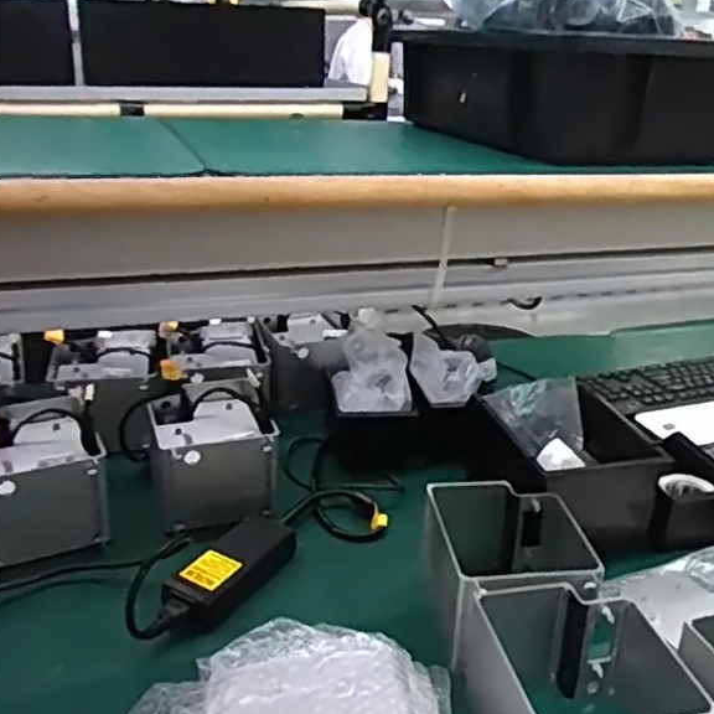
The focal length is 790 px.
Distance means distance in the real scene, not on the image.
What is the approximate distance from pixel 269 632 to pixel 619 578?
14.50 inches

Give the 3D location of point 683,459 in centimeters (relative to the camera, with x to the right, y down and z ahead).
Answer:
(38.0, 11.9, 91.4)

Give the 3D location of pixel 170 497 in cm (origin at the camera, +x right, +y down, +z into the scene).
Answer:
(-19.0, 14.4, 82.0)

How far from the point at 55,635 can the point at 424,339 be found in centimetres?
57.4

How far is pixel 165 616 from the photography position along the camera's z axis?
70.4 centimetres

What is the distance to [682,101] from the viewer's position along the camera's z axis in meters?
0.497

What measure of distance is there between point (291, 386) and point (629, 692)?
56.2 centimetres

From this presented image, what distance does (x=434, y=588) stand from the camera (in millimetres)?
767

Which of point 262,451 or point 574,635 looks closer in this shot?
point 574,635

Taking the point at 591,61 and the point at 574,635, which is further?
the point at 574,635

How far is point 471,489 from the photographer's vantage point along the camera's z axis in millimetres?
769

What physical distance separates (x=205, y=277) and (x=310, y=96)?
2.367 ft

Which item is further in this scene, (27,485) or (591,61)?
(27,485)

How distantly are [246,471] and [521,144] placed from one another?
472 mm

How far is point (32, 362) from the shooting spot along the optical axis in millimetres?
929

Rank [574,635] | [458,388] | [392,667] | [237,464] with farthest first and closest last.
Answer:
[458,388]
[237,464]
[574,635]
[392,667]

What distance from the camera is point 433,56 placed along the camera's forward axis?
1.987ft

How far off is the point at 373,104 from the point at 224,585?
2.432 ft

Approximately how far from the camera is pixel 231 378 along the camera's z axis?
0.942 metres

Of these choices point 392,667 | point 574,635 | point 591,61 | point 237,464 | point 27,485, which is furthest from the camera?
point 237,464

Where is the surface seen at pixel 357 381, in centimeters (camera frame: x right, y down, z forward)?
(0.1, 3.1, 101.7)

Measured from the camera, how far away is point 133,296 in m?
0.439

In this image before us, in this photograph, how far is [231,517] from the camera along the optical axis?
33.63 inches
